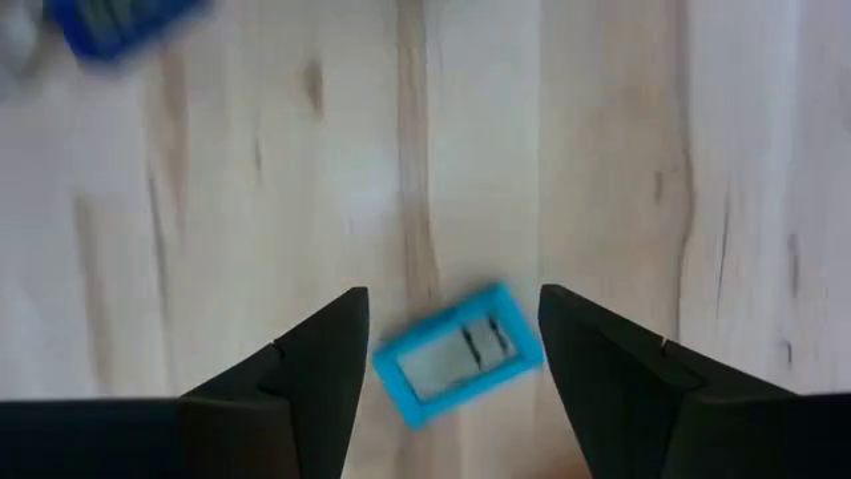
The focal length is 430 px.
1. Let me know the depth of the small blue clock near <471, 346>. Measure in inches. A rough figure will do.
7 inches
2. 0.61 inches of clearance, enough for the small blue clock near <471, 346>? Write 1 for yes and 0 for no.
0
